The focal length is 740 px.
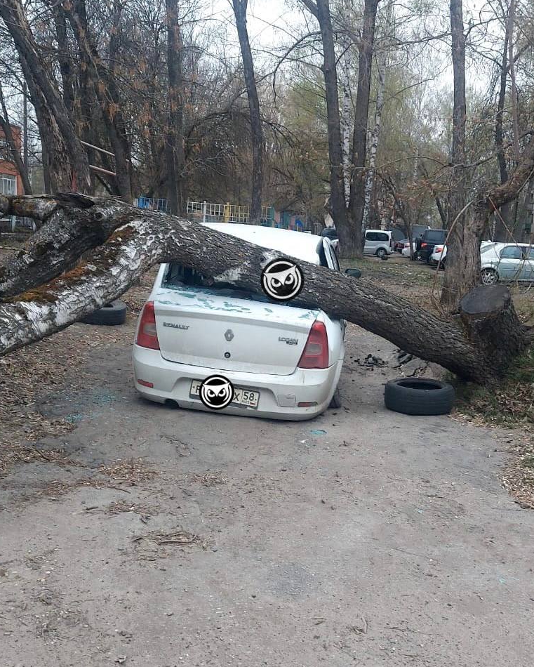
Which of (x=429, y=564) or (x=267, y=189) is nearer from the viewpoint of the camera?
(x=429, y=564)

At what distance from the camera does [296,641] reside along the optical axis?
312cm

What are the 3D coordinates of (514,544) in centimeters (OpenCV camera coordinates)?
(140, 120, 422)

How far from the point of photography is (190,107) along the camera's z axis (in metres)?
17.2

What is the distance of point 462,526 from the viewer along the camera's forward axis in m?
4.43

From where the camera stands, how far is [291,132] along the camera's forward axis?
22840 millimetres

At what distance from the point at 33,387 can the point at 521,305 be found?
18.6ft

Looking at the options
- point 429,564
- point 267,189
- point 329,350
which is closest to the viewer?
point 429,564

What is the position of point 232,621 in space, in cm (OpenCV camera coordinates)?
(-15, 124, 324)

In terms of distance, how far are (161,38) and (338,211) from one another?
36.4ft

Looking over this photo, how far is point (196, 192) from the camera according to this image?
32056mm

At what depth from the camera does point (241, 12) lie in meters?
19.4

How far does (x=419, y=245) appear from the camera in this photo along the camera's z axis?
1676 inches

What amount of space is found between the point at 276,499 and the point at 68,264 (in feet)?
9.79

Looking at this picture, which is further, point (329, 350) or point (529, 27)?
point (529, 27)

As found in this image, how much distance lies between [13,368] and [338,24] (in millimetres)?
18531

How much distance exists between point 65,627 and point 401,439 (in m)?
3.66

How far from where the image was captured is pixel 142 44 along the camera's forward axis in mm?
15173

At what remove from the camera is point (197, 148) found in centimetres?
2167

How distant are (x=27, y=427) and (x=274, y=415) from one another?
1.96m

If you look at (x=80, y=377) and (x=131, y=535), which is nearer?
(x=131, y=535)

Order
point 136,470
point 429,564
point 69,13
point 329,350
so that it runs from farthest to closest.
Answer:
1. point 69,13
2. point 329,350
3. point 136,470
4. point 429,564

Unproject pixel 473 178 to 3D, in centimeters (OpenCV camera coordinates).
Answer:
(345, -259, 1225)
